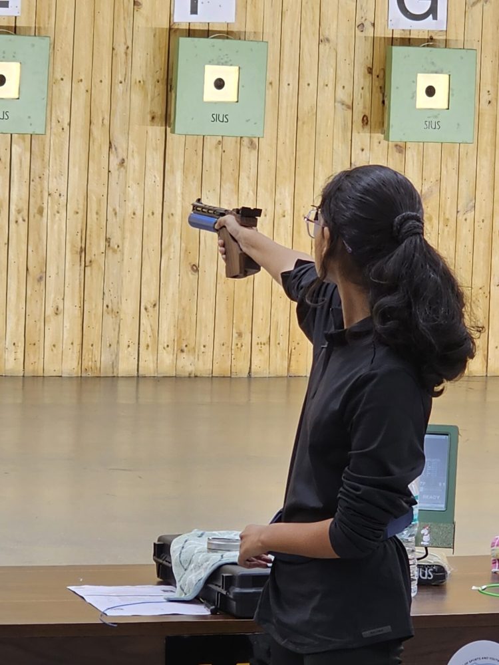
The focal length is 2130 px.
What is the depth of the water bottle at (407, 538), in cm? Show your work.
Opposite edges: (414, 480), (412, 598)
Real size: about 23.1 cm
Size in pixels = sqrt((414 - 412)^2 + (598 - 480)^2) = 118 px
Depth = focal length * real size / size in pixels = 2130 * 23.1 / 118 = 417.0 cm
